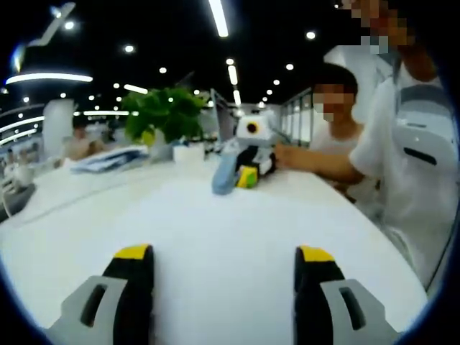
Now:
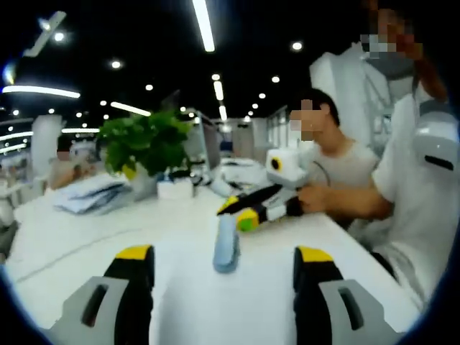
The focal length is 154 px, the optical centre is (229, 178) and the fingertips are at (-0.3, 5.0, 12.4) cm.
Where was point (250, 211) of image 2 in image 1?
[246, 168]
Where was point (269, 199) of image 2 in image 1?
[256, 156]
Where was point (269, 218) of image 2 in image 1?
[262, 172]
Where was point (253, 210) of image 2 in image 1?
[248, 167]
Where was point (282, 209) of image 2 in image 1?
[270, 162]
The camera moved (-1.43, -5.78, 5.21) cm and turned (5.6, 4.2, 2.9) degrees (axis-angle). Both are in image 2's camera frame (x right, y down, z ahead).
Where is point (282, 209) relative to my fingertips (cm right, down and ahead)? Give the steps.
Same point in image 1: (270, 162)
Lens distortion: too large to triangulate
Estimated depth ≈ 24.5 cm
Right of the camera ≈ 9.0 cm
Down from the camera ≈ 5.3 cm
Offset = (right, down, depth) − fingertips = (9.0, 5.3, 24.5) − (-0.3, 5.0, 12.4) = (9.3, 0.3, 12.1) cm
Between the fingers? no
